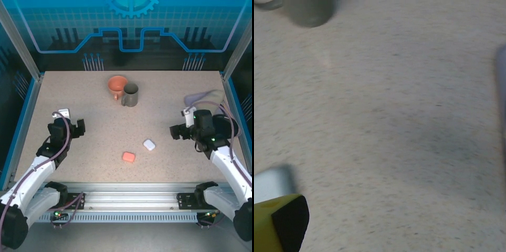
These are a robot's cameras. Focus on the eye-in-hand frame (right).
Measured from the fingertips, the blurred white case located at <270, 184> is 19.1 cm away.
